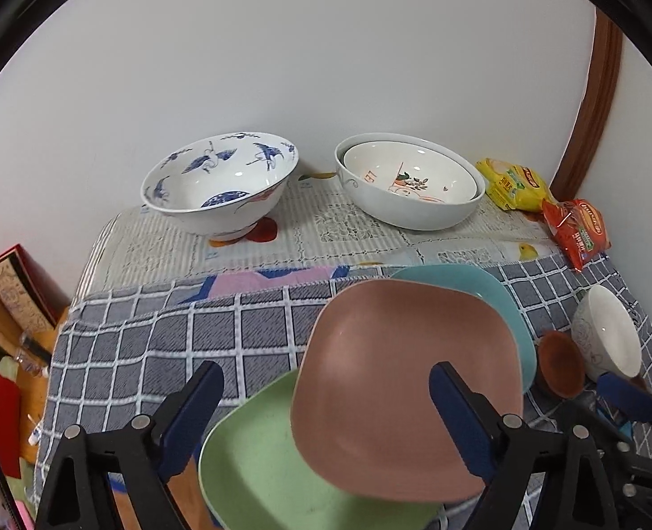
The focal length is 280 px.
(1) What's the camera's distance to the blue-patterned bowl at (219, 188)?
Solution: Roughly 0.344 m.
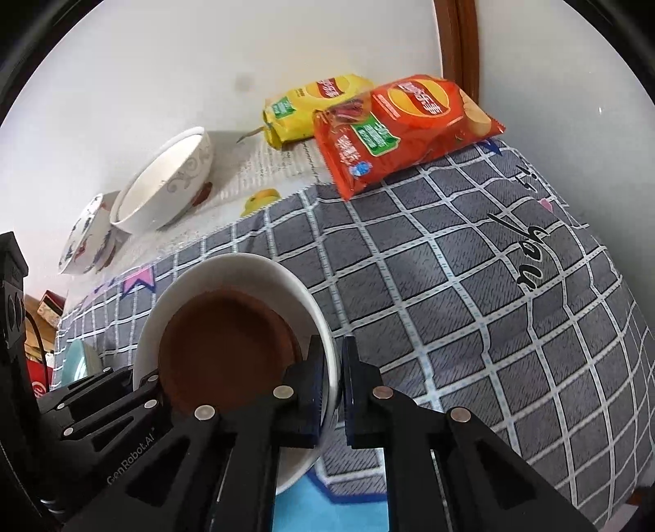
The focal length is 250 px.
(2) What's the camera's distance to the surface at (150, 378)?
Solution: Roughly 0.104 m.
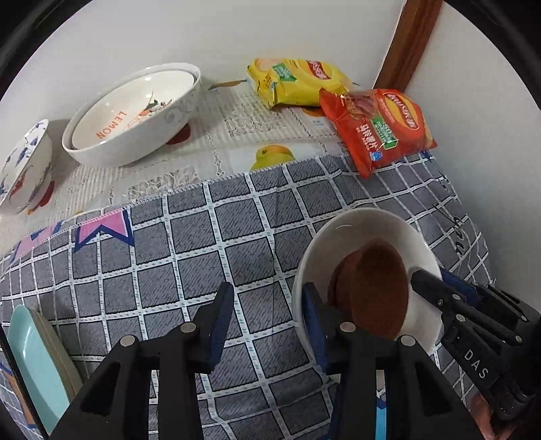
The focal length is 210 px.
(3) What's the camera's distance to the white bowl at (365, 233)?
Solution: Roughly 0.141 m.
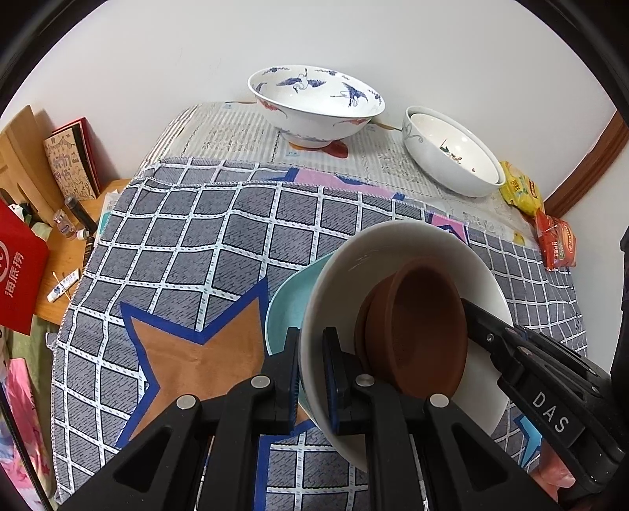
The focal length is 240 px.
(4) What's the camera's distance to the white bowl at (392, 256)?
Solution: Roughly 0.119 m.
